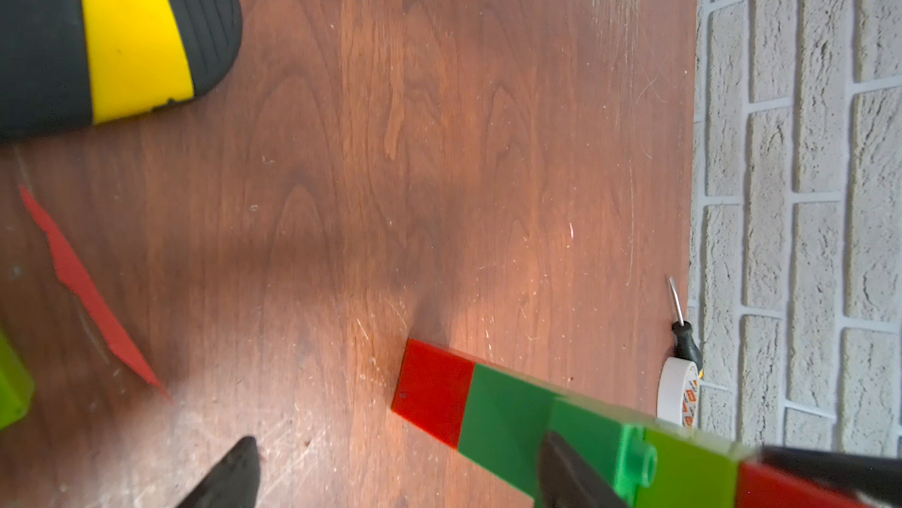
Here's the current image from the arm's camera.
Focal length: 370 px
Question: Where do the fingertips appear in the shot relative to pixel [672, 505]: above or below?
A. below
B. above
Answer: B. above

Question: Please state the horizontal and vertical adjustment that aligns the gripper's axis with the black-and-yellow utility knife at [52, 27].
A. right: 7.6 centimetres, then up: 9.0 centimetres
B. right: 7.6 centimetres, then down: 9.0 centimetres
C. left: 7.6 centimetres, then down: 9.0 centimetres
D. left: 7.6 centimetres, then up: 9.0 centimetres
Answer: D. left: 7.6 centimetres, then up: 9.0 centimetres

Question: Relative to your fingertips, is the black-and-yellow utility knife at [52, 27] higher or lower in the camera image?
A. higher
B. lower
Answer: A. higher

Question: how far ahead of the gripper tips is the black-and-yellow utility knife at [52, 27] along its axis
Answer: 2.7 centimetres.

